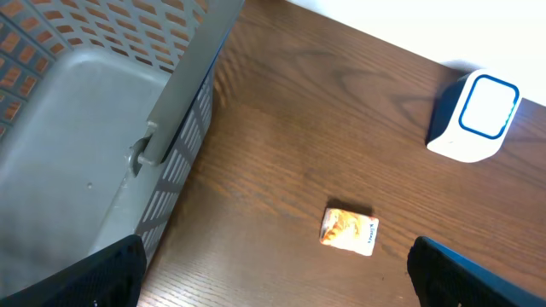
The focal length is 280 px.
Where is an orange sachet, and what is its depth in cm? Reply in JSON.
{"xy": [349, 232], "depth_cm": 38.8}
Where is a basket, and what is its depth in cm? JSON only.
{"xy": [77, 128], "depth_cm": 38.7}
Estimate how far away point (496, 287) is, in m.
0.062
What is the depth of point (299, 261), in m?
0.407
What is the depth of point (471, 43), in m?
0.434
